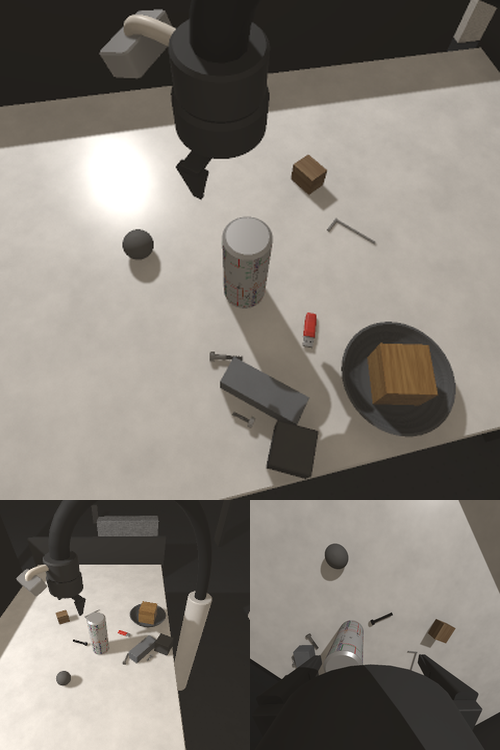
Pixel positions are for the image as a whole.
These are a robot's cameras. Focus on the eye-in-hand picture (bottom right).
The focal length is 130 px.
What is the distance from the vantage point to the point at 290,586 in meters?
0.26

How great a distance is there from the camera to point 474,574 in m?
0.28

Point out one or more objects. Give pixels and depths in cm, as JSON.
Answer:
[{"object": "hex key", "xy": [413, 659], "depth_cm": 33.5}, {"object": "can", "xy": [346, 647], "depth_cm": 17.6}, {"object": "bolt", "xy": [383, 617], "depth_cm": 28.4}, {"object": "ball", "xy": [336, 556], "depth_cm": 20.9}, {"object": "block", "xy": [441, 631], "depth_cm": 27.8}]

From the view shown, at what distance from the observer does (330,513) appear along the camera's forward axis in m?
0.22

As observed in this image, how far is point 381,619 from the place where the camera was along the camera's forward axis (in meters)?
0.28

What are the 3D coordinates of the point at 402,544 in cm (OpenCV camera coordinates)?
(5.3, -15.3, 24.5)

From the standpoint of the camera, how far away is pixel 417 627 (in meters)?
0.31

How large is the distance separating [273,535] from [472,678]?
0.58m

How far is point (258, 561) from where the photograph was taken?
0.24 metres

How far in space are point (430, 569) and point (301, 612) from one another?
0.931 feet

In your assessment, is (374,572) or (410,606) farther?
(410,606)

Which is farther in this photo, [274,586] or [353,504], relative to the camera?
[274,586]

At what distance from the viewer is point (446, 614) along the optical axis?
0.30 metres

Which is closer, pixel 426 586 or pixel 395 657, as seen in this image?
pixel 426 586

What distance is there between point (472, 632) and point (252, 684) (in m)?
1.49

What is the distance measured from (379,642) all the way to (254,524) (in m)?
0.32

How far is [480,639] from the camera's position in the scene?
334 mm

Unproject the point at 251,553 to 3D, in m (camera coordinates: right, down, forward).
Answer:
(-0.221, -0.128, 0.232)
